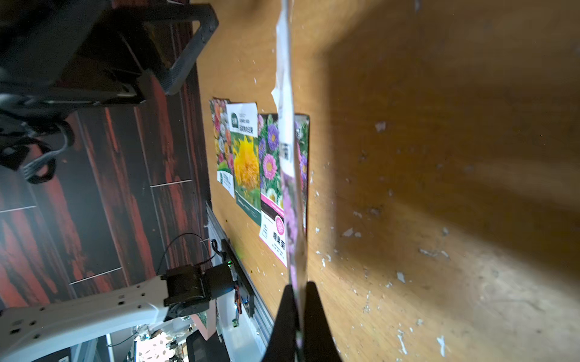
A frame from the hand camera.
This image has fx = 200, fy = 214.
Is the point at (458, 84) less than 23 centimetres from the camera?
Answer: yes
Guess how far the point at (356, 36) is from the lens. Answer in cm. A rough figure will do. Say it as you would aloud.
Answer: thirteen centimetres
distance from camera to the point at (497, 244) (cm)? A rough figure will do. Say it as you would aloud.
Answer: nine centimetres
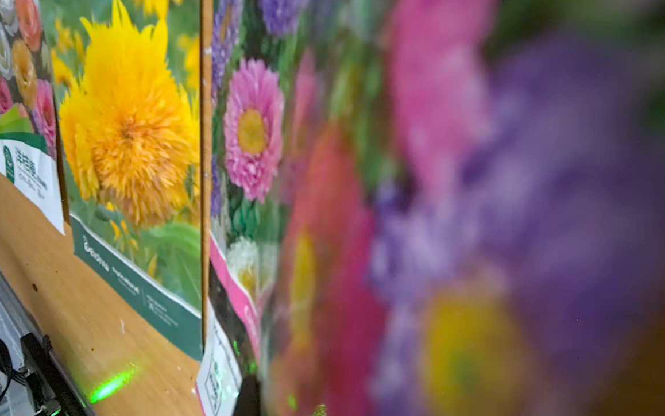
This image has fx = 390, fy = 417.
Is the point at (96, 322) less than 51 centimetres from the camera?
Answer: yes
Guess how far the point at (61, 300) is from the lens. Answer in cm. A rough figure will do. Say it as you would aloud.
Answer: twenty-five centimetres
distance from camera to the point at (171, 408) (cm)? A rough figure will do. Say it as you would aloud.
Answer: nineteen centimetres
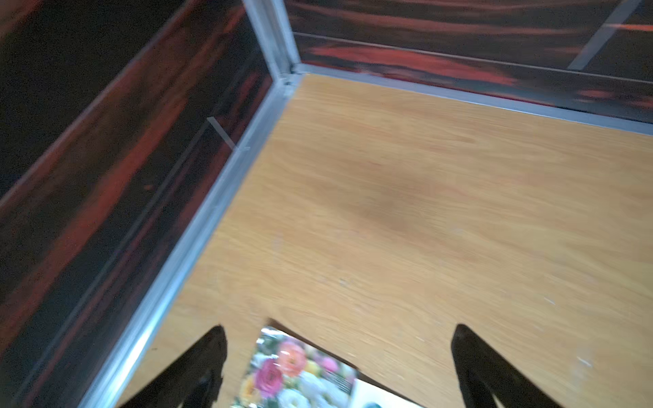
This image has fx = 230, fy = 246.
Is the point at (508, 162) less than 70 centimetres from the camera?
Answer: yes
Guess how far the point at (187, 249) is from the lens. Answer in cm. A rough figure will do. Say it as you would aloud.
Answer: thirty-six centimetres
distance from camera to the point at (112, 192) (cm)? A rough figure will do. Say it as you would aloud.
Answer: twenty-eight centimetres
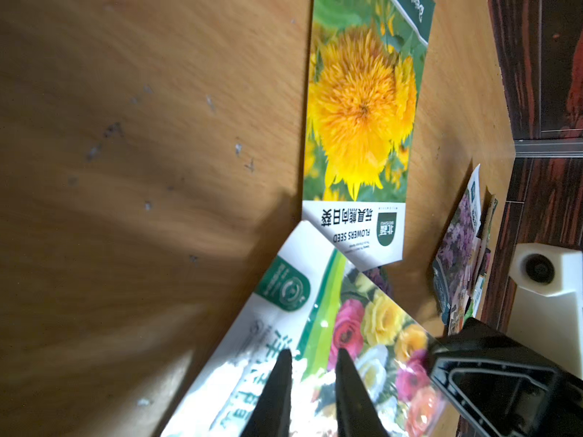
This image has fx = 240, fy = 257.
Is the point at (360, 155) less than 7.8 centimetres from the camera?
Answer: no
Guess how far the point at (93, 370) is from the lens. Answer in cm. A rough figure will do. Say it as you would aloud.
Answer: seven centimetres
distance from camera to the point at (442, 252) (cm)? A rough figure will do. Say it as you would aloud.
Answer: twenty-seven centimetres
